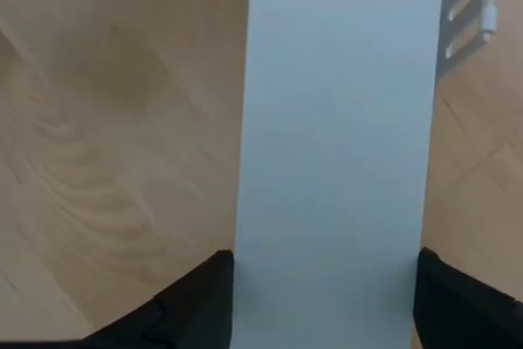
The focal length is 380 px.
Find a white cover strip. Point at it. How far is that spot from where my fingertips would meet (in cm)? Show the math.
Where the fingertips would meet: at (319, 269), depth ≈ 10.9 cm
White cover strip: at (342, 45), depth ≈ 10.9 cm
Forward = object depth - fingertip depth = 10.9 - 10.9 = 0.0 cm
Right of the fingertips ≈ 0.6 cm
Down from the fingertips ≈ -6.4 cm
Total distance = √(forward² + right² + down²) = √(0.0² + 0.6² + (-6.4)²) = 6.4 cm
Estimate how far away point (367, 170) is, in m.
0.109
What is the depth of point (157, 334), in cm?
6.2
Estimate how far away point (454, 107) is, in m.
0.164
